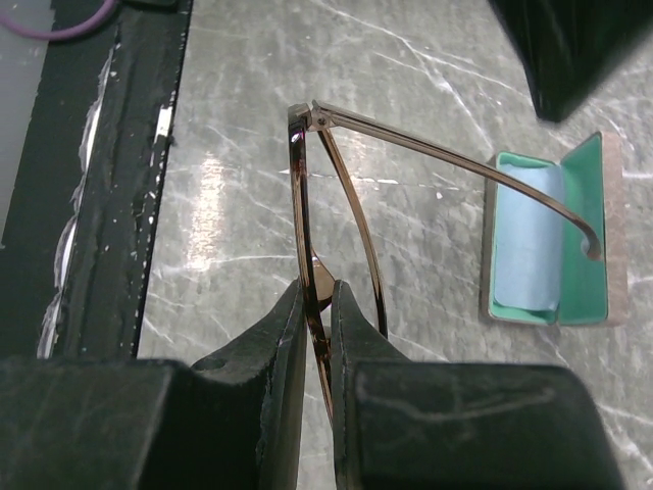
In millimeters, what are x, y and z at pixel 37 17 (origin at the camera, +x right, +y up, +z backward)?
(-277, 210, -372)

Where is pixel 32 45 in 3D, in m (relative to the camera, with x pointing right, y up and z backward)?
(-0.278, 0.182, -0.366)

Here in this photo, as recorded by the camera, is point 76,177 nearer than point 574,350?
Yes

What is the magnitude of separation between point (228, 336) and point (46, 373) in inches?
12.41

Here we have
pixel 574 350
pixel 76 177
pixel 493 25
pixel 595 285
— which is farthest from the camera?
pixel 493 25

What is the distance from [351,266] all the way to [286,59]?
0.22m

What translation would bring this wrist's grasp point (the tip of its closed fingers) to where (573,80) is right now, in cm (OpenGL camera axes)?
(9.6, 8.0, -0.1)

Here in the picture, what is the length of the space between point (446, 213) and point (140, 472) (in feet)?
1.23

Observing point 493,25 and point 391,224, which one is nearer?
point 391,224

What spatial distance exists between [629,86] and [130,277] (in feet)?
1.81

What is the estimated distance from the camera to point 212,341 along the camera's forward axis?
33.2 cm

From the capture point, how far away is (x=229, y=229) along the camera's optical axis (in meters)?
0.35

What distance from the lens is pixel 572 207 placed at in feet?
1.17

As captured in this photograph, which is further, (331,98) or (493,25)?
(493,25)

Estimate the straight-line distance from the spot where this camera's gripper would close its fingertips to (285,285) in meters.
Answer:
0.20

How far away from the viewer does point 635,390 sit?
0.37 meters

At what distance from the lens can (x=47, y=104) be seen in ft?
1.17

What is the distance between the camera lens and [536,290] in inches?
14.37

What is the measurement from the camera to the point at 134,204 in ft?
1.14

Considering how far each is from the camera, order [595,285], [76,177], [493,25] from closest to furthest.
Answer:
[595,285] < [76,177] < [493,25]

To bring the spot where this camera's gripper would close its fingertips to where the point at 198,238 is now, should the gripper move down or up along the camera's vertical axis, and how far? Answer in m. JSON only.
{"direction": "up", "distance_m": 0.022}

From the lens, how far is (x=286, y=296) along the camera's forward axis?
0.13 metres

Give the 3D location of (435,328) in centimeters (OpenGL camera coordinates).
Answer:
(9.0, -7.6, -35.8)

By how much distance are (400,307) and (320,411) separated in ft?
0.36

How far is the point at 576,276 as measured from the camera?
335 millimetres

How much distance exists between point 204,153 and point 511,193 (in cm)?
29.4

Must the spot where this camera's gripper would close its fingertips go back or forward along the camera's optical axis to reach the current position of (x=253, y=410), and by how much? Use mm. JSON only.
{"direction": "back", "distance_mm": 92}
